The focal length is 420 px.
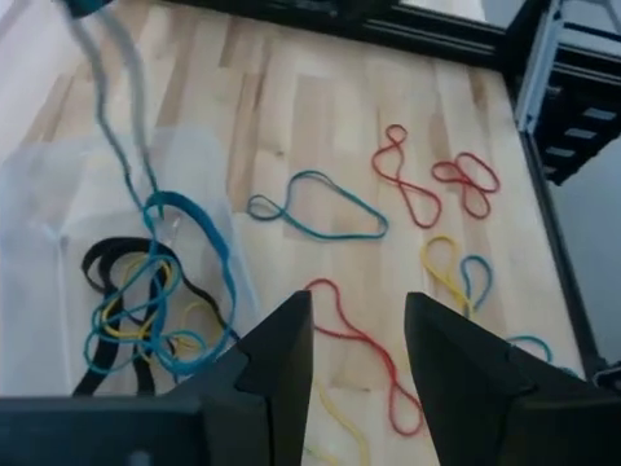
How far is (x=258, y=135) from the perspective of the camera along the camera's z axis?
16.56 inches

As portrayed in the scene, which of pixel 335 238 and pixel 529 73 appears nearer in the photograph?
pixel 335 238

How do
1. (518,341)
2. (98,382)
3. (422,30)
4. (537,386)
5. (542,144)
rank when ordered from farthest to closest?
1. (542,144)
2. (422,30)
3. (518,341)
4. (98,382)
5. (537,386)

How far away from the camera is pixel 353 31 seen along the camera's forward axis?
0.518 m

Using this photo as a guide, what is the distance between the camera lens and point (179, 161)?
1.274 ft

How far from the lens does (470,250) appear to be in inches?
15.66

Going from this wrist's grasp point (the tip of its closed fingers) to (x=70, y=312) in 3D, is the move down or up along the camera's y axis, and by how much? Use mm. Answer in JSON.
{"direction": "down", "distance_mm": 37}

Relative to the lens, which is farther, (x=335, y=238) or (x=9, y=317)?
(x=335, y=238)

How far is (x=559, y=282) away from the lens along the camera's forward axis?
398 mm

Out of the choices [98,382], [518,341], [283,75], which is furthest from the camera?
[283,75]

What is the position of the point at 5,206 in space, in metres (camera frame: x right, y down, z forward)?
(-0.241, -0.021, 0.336)

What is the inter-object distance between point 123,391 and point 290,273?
148 mm

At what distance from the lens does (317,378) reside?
1.025ft

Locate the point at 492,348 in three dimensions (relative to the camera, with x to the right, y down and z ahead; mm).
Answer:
(32, 20, 72)

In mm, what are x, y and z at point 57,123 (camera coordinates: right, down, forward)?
(-229, -99, 384)

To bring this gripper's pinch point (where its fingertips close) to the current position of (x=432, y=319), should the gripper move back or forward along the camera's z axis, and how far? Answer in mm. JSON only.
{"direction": "back", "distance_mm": 22}

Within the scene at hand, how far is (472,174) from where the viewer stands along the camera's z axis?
0.448 metres

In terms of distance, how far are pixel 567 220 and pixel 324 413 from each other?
159.4 cm

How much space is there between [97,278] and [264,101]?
244mm

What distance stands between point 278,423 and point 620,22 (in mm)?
3175

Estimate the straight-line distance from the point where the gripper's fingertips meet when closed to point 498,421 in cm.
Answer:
5.1

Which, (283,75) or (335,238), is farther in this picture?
(283,75)

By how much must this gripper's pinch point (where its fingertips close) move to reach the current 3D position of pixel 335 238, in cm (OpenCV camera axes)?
(0.9, -1.5, 26.8)

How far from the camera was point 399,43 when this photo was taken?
1.733 ft

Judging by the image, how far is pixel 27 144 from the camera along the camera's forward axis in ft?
1.206

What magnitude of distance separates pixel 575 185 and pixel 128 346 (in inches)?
72.60

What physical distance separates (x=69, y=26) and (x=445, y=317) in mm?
513
